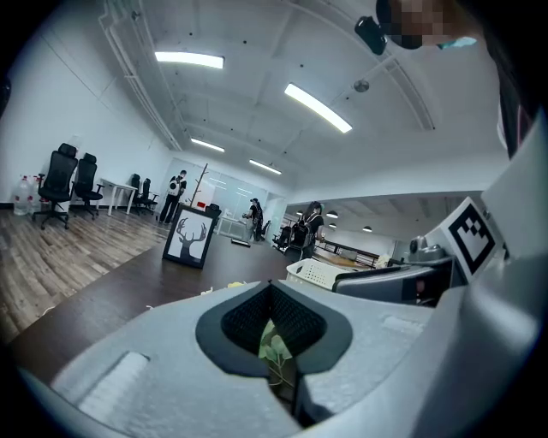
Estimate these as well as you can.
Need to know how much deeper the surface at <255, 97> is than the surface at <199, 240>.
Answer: Estimated 207 cm.
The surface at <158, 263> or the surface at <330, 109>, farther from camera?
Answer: The surface at <330, 109> is more distant.
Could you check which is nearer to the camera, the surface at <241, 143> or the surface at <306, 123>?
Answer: The surface at <306, 123> is closest.
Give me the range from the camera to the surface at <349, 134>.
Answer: Looks like 256 cm.
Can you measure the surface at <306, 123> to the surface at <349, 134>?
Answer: About 114 cm, straight-line.
